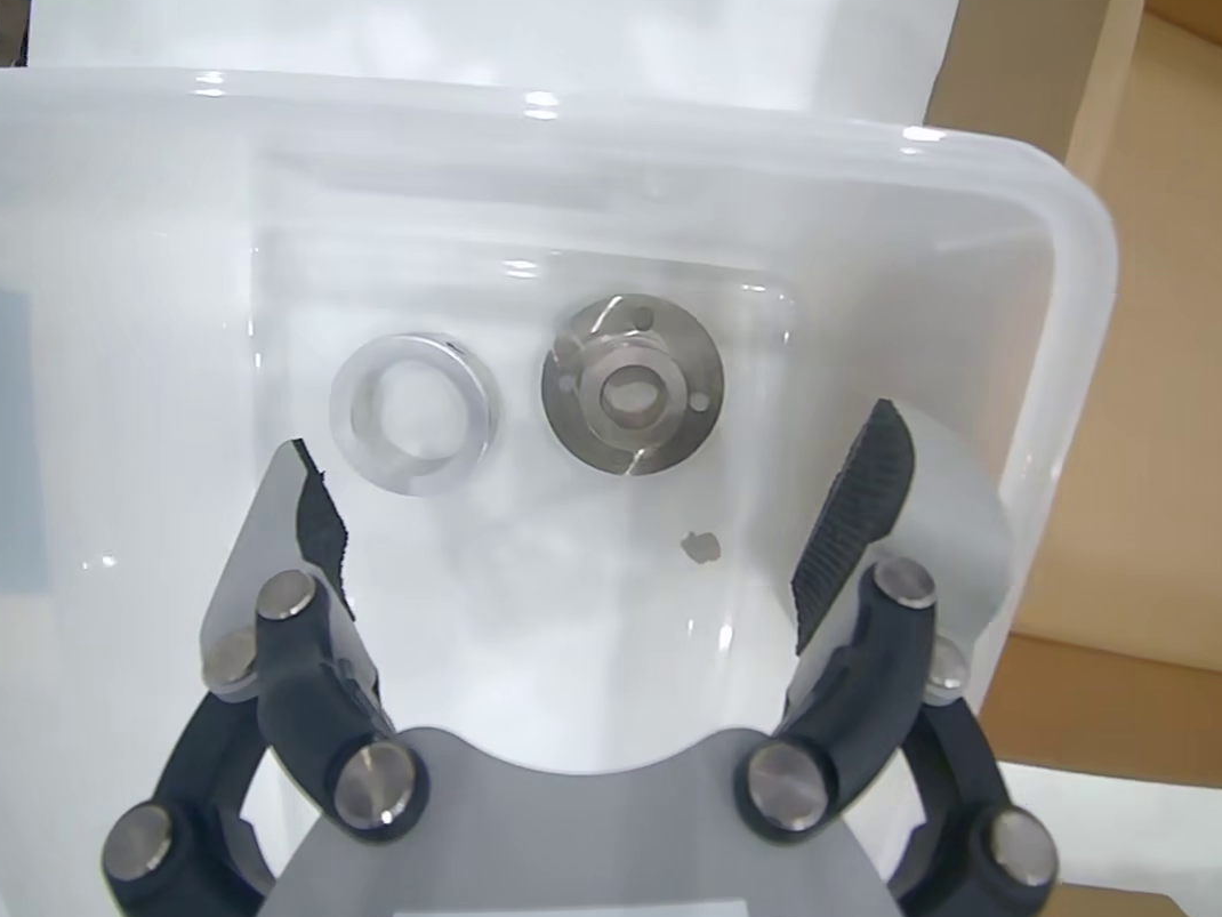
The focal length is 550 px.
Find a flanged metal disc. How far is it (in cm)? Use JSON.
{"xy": [630, 370], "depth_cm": 18.3}
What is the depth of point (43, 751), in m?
0.219
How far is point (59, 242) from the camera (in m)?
0.177
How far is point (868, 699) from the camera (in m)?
0.065
